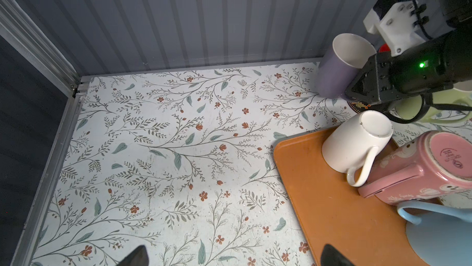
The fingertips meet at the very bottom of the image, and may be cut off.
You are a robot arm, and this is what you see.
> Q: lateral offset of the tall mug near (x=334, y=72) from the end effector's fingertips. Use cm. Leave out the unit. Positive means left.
-20.1
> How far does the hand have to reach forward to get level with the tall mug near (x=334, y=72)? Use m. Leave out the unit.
0.307
